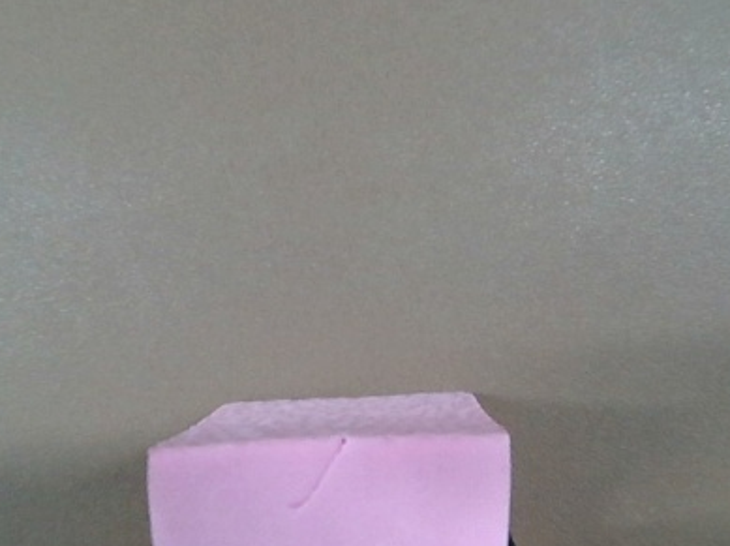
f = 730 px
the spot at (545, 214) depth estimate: 18cm
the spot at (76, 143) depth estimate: 19cm
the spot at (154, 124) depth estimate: 19cm
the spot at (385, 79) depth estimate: 18cm
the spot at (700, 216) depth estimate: 18cm
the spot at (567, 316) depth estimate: 18cm
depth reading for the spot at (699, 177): 18cm
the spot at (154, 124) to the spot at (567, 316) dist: 11cm
